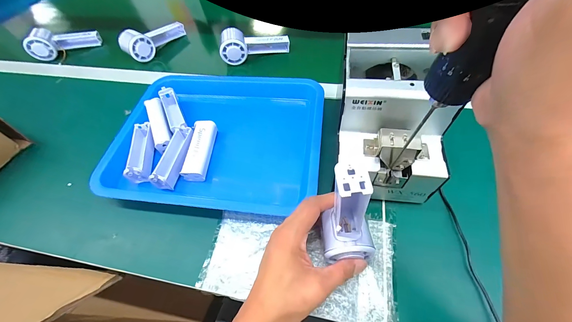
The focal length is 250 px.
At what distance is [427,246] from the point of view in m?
0.31

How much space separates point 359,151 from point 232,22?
1.09 meters

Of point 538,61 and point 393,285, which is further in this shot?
point 393,285

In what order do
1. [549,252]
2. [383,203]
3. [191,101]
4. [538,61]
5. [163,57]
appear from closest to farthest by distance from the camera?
1. [538,61]
2. [549,252]
3. [383,203]
4. [191,101]
5. [163,57]

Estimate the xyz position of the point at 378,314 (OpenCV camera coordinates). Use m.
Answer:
(0.101, 0.169, 0.272)

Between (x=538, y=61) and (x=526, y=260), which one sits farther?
(x=526, y=260)

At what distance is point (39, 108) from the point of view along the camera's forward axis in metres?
0.48

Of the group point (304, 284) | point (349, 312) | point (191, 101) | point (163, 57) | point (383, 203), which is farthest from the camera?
point (163, 57)

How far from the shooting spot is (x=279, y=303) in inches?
9.23

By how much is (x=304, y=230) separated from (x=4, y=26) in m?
2.01

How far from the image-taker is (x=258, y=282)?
258 mm

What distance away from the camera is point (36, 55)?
61.7 centimetres

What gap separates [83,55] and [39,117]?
0.35 metres

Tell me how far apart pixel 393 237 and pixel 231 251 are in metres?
0.21

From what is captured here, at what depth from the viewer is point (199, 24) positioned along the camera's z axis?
40.98 inches

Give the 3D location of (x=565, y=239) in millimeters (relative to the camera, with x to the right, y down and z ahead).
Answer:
(147, 41, 130)

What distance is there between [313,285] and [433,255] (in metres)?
0.17

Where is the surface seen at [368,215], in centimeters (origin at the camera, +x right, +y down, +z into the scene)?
(11.2, 7.4, 33.7)

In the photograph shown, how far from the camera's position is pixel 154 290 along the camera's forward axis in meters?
0.51

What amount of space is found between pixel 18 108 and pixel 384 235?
66.8cm

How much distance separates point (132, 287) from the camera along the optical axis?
48.3 centimetres

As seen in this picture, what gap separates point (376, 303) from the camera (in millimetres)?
278

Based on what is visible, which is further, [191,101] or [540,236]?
[191,101]
